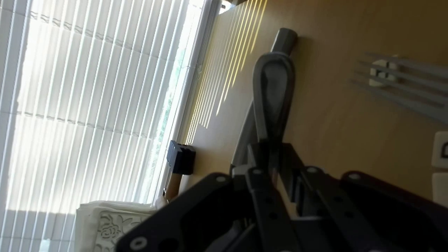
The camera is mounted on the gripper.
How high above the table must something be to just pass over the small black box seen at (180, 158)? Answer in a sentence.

Its top is 44 mm up.

